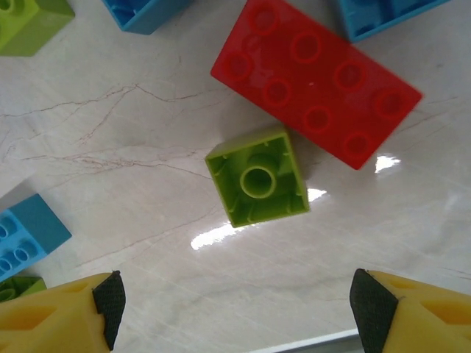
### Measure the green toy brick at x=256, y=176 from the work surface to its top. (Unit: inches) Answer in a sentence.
As it sits, the green toy brick at x=256, y=176 is 1 inch tall.

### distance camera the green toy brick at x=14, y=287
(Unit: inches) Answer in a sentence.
Seen from the camera, the green toy brick at x=14, y=287 lies at a depth of 7 inches.

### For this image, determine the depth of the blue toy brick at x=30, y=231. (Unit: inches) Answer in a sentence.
In this image, the depth of the blue toy brick at x=30, y=231 is roughly 6 inches.

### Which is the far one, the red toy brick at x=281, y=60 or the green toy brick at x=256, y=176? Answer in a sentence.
Of the red toy brick at x=281, y=60 and the green toy brick at x=256, y=176, the more distant from the viewpoint is the green toy brick.

